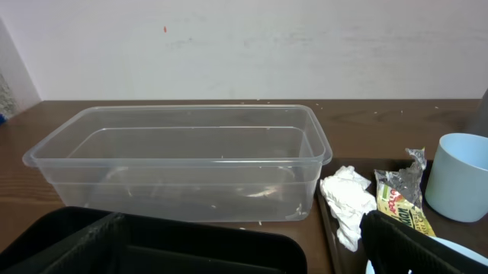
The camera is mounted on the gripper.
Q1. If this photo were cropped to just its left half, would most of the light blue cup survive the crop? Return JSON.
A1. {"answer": "no"}

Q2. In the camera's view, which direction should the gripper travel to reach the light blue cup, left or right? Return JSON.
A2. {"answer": "right"}

